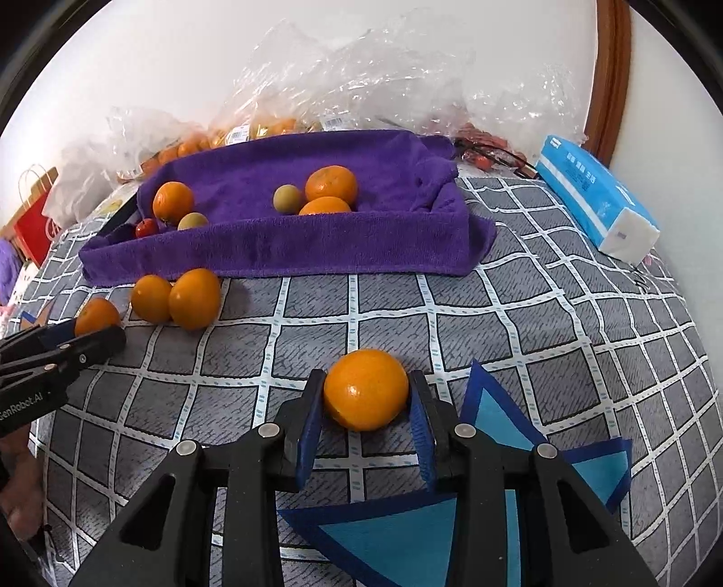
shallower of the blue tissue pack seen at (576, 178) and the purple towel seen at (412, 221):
the purple towel
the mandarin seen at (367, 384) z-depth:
9.9 cm
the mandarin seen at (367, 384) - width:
3.3 cm
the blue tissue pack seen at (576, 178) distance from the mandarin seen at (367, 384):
28.5 cm
